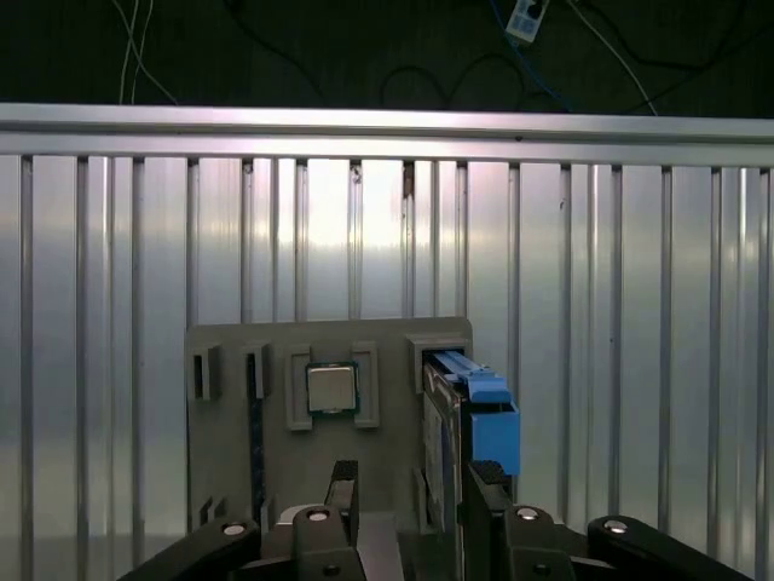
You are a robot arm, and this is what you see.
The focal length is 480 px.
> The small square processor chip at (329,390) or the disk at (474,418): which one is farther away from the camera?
small square processor chip
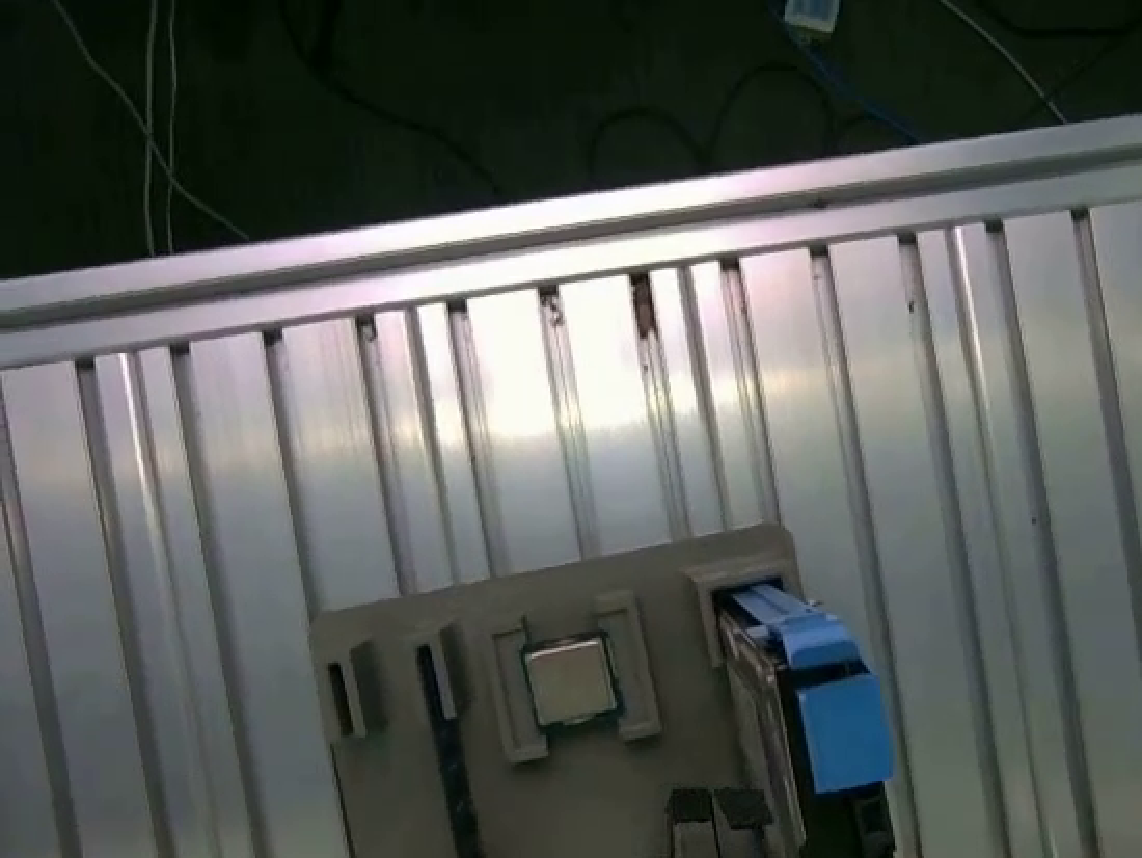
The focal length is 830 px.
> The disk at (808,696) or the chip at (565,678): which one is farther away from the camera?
chip
